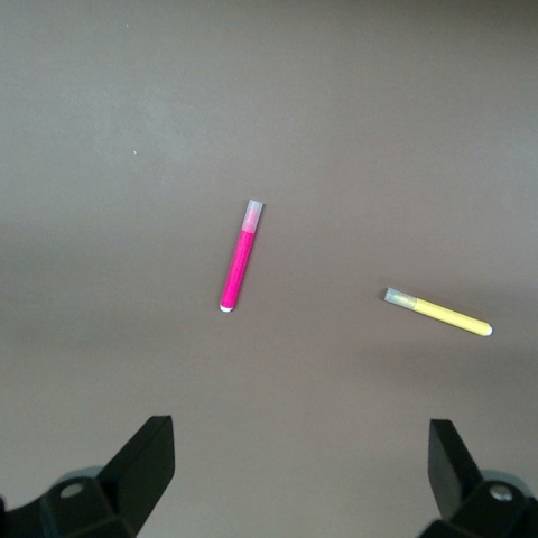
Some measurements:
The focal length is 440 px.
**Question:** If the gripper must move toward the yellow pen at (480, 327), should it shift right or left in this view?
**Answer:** right

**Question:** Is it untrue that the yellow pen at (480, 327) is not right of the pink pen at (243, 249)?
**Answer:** yes

